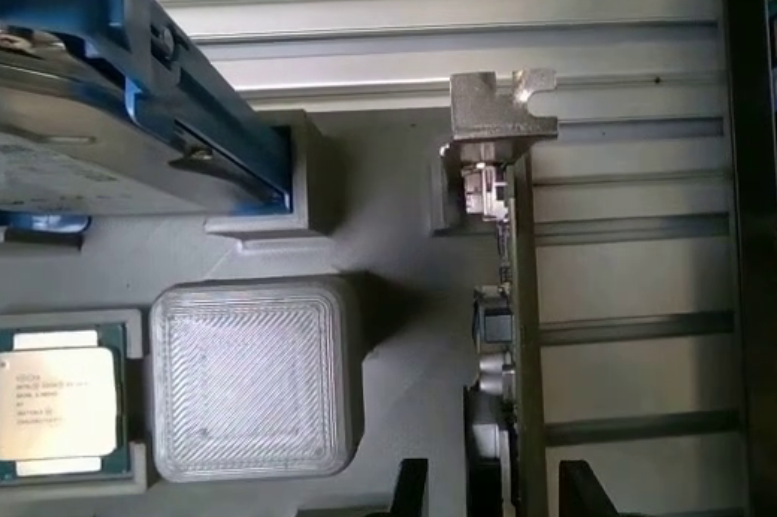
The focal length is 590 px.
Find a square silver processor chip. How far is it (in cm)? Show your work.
Position in the image: (53, 393)
Endpoints: (52, 350), (55, 458)
Span in pixels = √((55 − 52)² + (458 − 350)²) = 108 px
True span ≈ 3.7 cm
Depth = focal length × true span ÷ span in pixels = 590 × 3.7 ÷ 108 = 20.2 cm
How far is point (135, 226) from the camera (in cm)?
22.0
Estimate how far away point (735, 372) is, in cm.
23.4
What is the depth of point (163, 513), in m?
0.216
